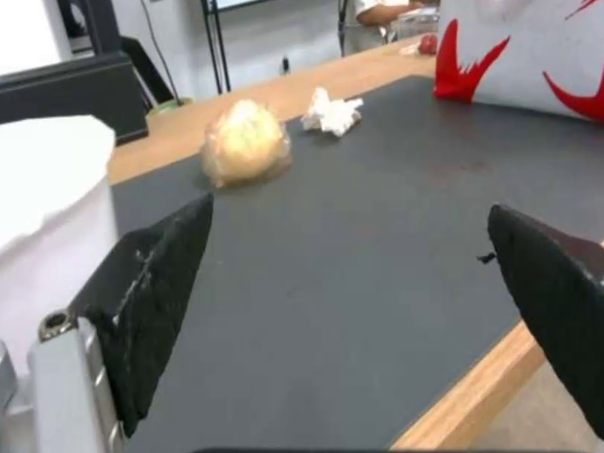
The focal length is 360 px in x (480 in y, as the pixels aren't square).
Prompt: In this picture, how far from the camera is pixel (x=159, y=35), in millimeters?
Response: Approximately 2630 mm.

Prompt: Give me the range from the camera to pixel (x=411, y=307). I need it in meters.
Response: Depth: 0.218 m.

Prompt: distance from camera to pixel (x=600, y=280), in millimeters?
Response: It's about 78 mm away.

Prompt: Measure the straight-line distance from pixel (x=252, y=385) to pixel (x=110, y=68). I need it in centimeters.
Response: That's roughly 47.3 cm.

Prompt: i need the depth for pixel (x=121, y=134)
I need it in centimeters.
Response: 55.6 cm from the camera.

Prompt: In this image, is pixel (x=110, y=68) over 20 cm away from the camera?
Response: Yep

